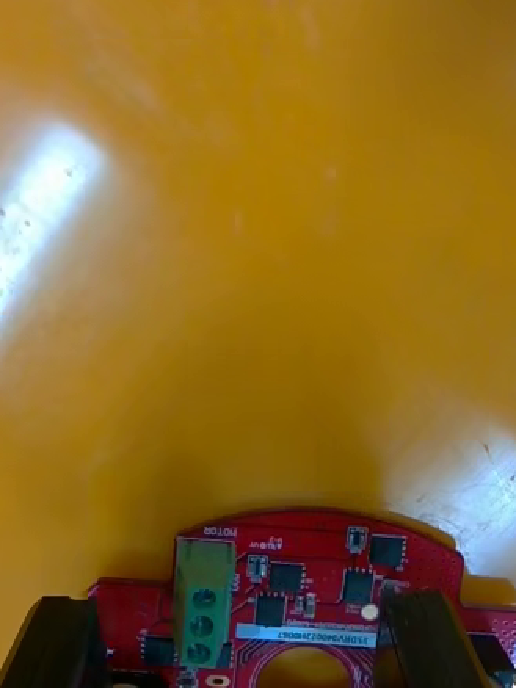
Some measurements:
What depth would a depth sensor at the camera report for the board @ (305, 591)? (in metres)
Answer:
0.117
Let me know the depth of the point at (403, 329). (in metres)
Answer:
0.104
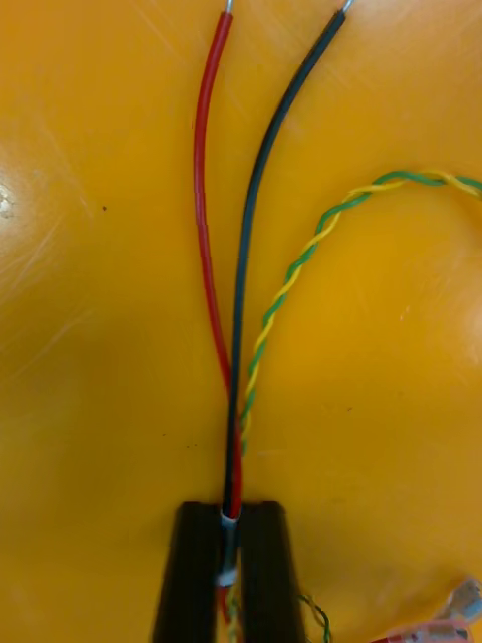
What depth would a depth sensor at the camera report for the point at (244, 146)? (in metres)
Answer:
0.069
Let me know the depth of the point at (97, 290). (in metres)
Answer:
0.078
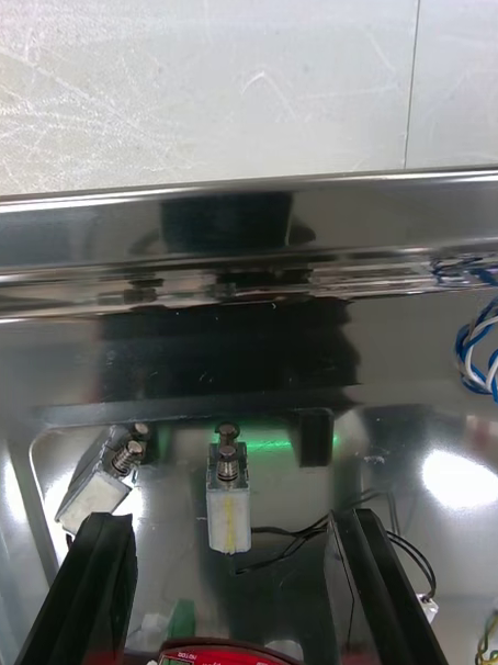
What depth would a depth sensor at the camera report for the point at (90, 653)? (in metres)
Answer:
0.069
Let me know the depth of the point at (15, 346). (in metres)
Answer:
0.104
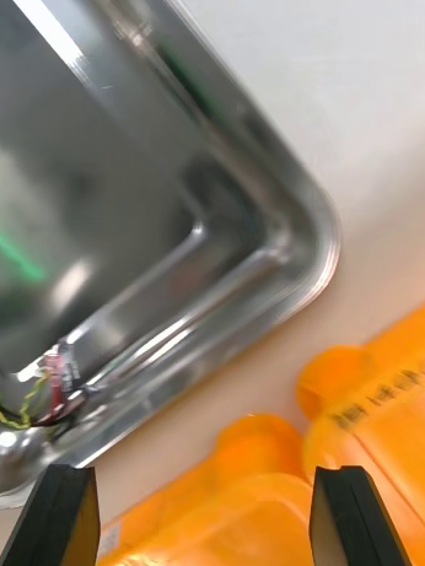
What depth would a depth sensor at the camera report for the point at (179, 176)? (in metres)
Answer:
0.249
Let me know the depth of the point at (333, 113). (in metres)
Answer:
0.242
